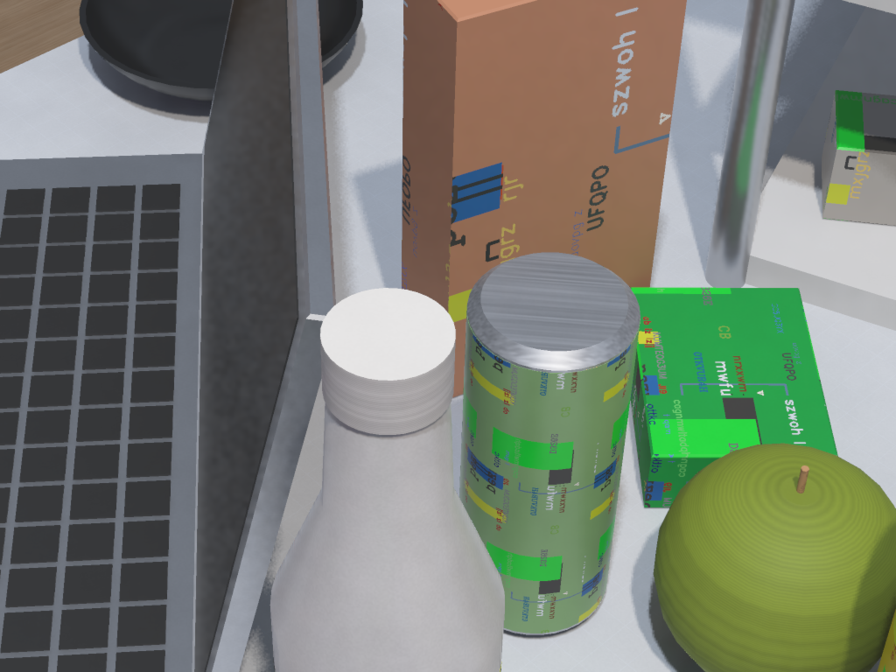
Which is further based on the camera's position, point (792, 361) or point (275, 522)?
point (792, 361)

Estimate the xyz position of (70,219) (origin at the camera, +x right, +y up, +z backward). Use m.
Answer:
(-0.157, 0.049, -0.778)

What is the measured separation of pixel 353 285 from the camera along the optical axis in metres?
0.77

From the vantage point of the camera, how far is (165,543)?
65.1 centimetres

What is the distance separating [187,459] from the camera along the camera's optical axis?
26.84 inches

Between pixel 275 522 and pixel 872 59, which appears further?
pixel 872 59

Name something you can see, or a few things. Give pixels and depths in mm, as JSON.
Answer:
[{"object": "can", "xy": [547, 430], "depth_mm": 568}]

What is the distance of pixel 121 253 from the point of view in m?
0.76

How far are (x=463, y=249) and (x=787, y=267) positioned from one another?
0.16 meters

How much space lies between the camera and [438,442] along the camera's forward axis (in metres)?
0.42

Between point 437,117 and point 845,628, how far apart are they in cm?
21.9

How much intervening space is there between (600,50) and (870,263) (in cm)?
18.5

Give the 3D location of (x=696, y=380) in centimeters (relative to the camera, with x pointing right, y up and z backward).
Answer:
(9.2, -1.6, -69.5)

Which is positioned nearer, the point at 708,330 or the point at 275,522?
the point at 275,522

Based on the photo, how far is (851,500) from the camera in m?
0.59

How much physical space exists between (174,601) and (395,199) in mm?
244

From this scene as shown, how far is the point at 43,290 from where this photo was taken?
2.447ft

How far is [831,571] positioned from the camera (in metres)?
0.57
